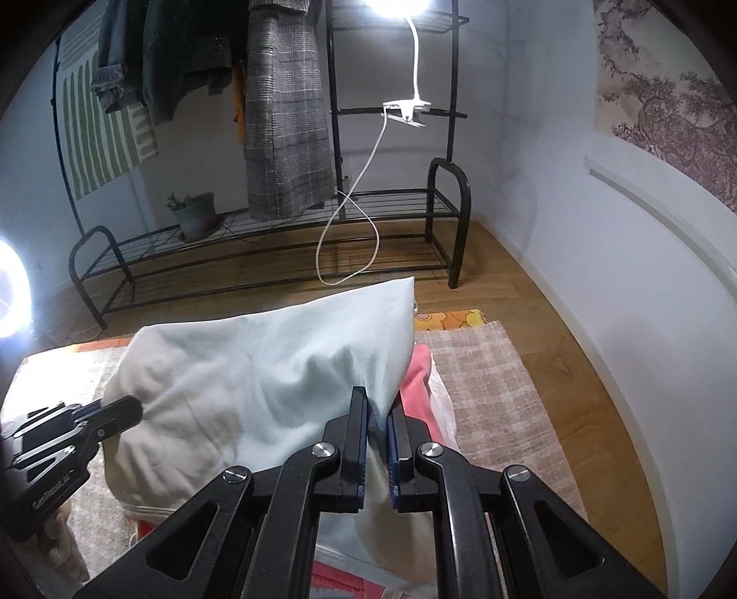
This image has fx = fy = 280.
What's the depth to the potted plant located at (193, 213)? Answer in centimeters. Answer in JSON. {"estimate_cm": 69.1}
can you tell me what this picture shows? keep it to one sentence black robot grippers are holding up a pale piece of fabric over a checkered cloth, with a black metal rack, hanging clothes and a bright lamp in the background.
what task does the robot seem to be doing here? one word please folding
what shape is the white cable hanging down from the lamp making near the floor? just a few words a rounded loop
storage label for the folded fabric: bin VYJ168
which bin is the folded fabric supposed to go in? it should go in bin VYJ168.
